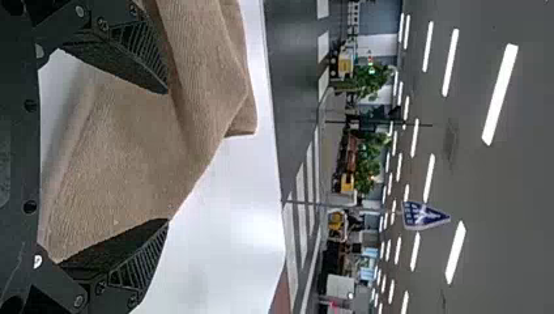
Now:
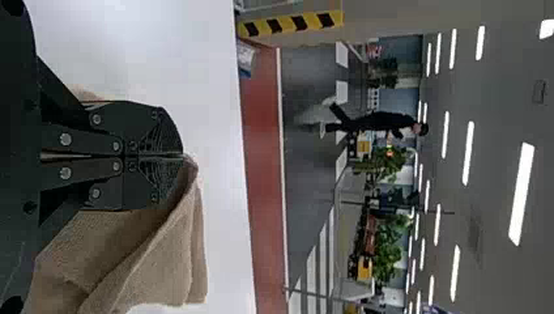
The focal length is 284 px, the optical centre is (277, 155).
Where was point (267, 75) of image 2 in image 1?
out of view
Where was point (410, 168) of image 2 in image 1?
[390, 87]
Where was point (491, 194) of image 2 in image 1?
[469, 101]
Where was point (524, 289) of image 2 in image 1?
[489, 182]
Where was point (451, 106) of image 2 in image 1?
[436, 15]
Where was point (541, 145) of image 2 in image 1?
[525, 45]
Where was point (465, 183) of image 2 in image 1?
[445, 94]
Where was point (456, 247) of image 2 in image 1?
[431, 157]
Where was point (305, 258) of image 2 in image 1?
[294, 175]
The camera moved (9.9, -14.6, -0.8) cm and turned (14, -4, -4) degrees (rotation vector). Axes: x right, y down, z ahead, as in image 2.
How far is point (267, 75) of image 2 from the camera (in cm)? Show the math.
In image 1: out of view, so can't triangulate
Depth ≈ 285.6 cm
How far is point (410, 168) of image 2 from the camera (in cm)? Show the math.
In image 1: (390, 87)
Lens distortion: small
With the camera's turn undone = (390, 87) rotated by (-14, 4, 4) degrees = (413, 165)
Shift in x = 413 - 410 = 3 px, too small to triangulate
Depth ≈ 1174.0 cm
